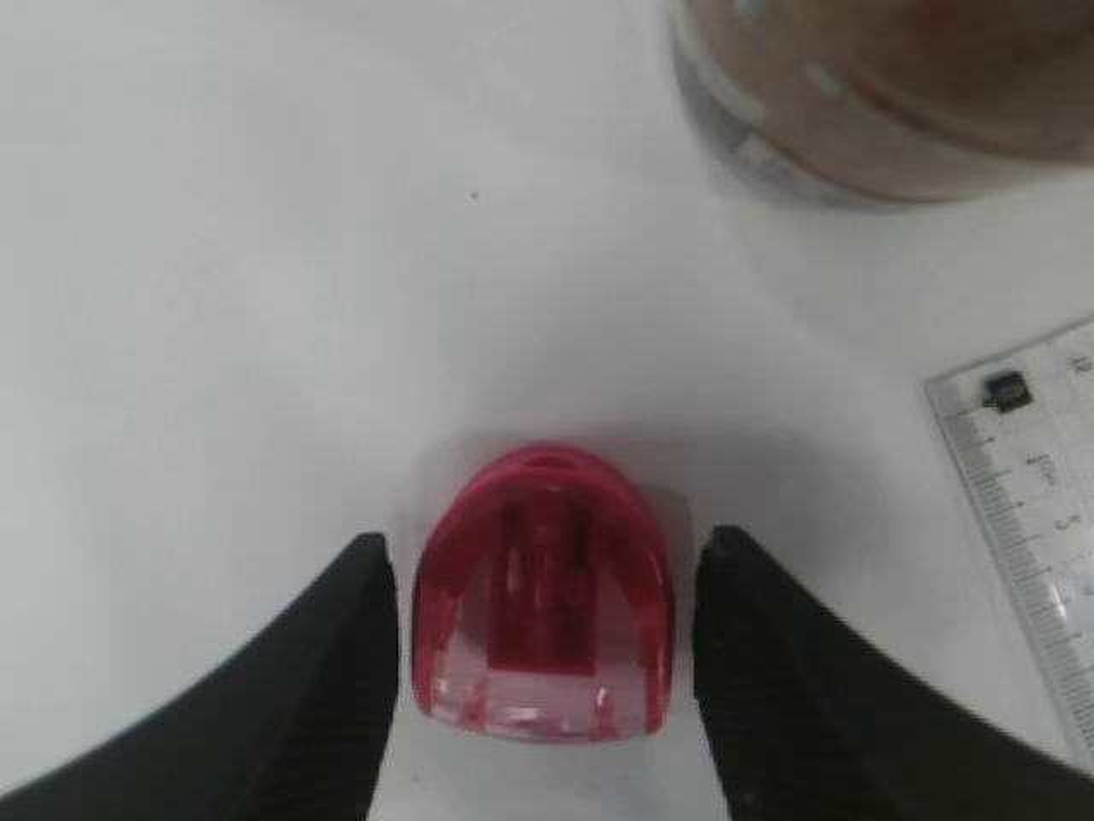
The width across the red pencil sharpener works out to 3.6 cm.
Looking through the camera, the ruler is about 12.2 cm away.
